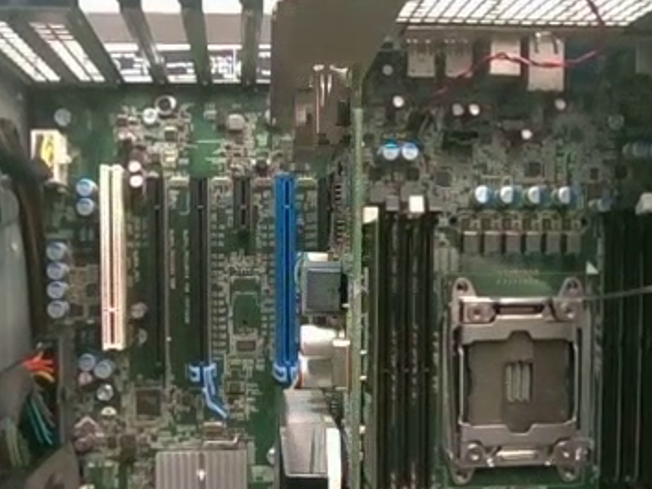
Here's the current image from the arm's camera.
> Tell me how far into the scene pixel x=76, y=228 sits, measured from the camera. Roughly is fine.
The z-distance from the camera to pixel x=76, y=228 is 342 mm.
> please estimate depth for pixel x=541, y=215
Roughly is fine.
Pixel x=541, y=215 has a depth from the camera of 371 mm.
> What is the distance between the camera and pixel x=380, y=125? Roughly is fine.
Pixel x=380, y=125 sits 363 mm from the camera.
